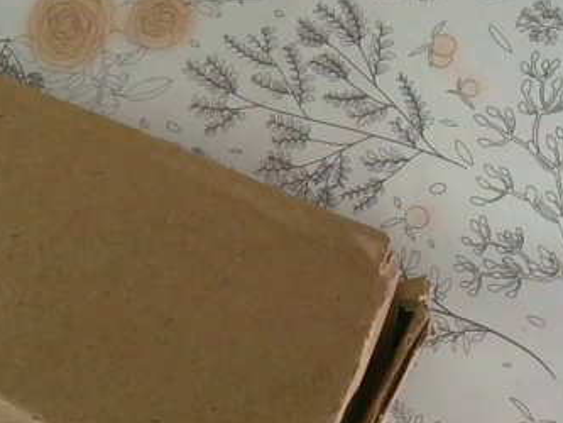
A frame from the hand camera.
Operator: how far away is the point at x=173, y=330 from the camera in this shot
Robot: Approx. 9.4 centimetres.
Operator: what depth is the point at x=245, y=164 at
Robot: Approx. 27.1 centimetres.
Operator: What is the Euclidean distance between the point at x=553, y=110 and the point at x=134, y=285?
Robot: Approx. 20.5 centimetres.
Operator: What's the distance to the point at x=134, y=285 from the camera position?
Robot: Approx. 9.9 centimetres.
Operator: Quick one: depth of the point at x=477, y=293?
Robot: Approx. 24.7 centimetres.
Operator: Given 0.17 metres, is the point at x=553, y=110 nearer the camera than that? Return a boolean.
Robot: False
